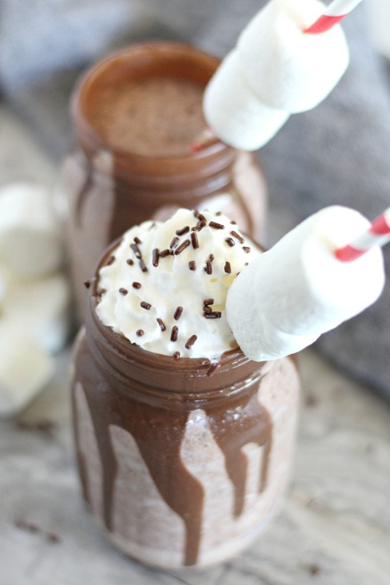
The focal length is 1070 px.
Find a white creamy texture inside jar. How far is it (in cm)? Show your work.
Location: (174, 284)
Edges: (124, 335), (234, 223)
Size in the image = sqrt((234 - 124)^2 + (335 - 223)^2) = 157 px
True size ≈ 5.4 cm
Depth = focal length * true size / size in the image = 1070 * 5.4 / 157 = 36.8 cm
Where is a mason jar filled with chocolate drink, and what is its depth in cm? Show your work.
Location: (178, 399)
Edges: (163, 223), (192, 565)
Size in the image = sqrt((192 - 163)^2 + (565 - 223)^2) = 343 px
True size ≈ 12.4 cm
Depth = focal length * true size / size in the image = 1070 * 12.4 / 343 = 38.7 cm
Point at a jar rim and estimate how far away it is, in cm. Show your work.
Location: (168, 361)
Edges: (90, 313), (246, 384)
Size in the image = sqrt((246 - 90)^2 + (384 - 313)^2) = 171 px
True size ≈ 5.8 cm
Depth = focal length * true size / size in the image = 1070 * 5.8 / 171 = 36.3 cm
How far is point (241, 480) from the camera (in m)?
0.41
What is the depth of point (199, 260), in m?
0.37
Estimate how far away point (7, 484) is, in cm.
49.9
